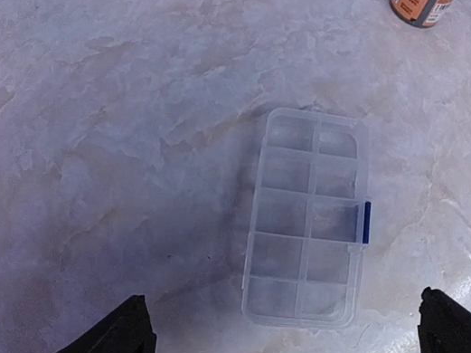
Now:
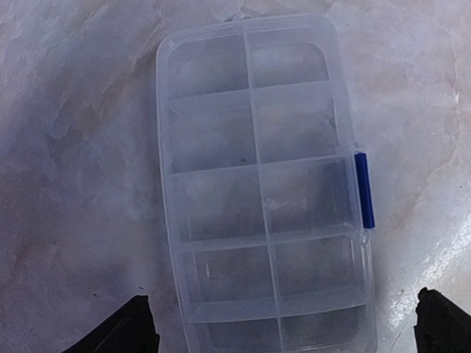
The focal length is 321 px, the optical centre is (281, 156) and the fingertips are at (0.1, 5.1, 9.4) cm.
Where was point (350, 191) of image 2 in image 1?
[358, 221]
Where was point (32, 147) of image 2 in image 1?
[145, 143]
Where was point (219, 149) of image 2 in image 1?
[284, 183]
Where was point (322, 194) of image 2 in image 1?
[339, 222]
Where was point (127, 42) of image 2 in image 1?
[236, 98]
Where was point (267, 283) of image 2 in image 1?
[296, 266]
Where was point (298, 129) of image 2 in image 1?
[333, 183]
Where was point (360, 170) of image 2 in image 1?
[366, 211]
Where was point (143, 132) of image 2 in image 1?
[237, 160]
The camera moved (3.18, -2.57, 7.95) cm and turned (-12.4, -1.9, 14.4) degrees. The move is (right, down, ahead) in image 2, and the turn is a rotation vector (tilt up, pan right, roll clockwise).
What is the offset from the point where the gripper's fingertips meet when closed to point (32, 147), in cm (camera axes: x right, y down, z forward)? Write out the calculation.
Same point in image 1: (145, 143)
Lens distortion: too large to triangulate
Estimated depth ≈ 12.4 cm
Right of the camera ≈ -12.2 cm
Down from the camera ≈ -0.4 cm
From the fingertips = (right, down, depth) − fingertips = (-12.2, -0.4, 12.4) − (0.1, 5.1, 9.4) = (-12.3, -5.5, 3.0) cm
Between the fingers? no
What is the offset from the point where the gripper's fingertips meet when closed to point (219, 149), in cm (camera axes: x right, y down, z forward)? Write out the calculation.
Same point in image 1: (284, 183)
Lens distortion: small
Corrected for the turn = (284, 183) rotated by (12.4, 1.9, -14.4) degrees = (293, 111)
Parallax in x = 293 − 219 = 74 px
Pixels from centre = 293 − 281 = 12 px
Depth = (focal length × move right − pixels from centre × move ahead) ÷ parallax = (321 × 3.18 − 12 × 7.95) ÷ 74 = (1020.78 − 95.4) ÷ 74 = 925.38 ÷ 74 = 12.5 cm
Right of the camera = (x − centre x) × depth ÷ focal length = (219 − 281) × 12.5 ÷ 321 = -2.4 cm
Down from the camera = (y − centre y) × depth ÷ focal length = (149 − 156) × 12.5 ÷ 321 = -0.3 cm
From the fingertips = (right, down, depth) − fingertips = (-2.4, -0.3, 12.5) − (0.1, 5.1, 9.4) = (-2.5, -5.4, 3.1) cm
Between the fingers? no
